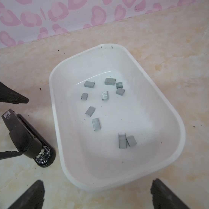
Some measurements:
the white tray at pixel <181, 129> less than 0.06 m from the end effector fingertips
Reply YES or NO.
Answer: NO
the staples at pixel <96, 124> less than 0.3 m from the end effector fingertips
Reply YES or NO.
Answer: YES
